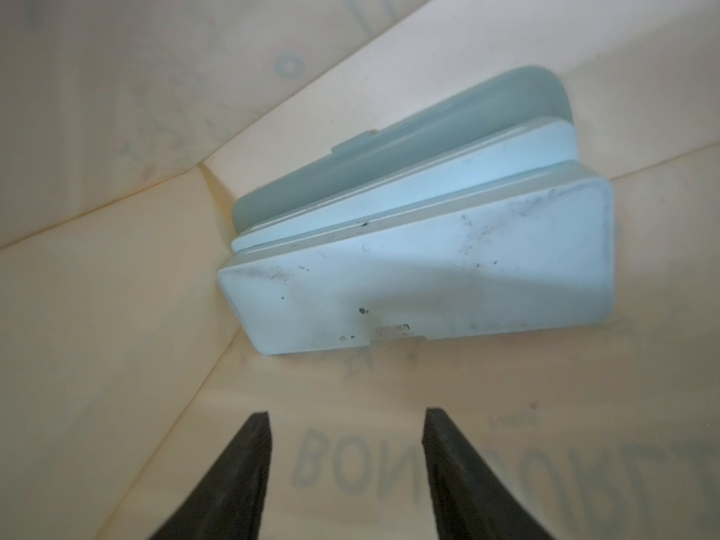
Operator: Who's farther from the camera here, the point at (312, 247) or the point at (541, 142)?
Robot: the point at (312, 247)
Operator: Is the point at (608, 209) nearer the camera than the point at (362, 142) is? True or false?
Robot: true
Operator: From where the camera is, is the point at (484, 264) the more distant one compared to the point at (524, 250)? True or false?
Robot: true
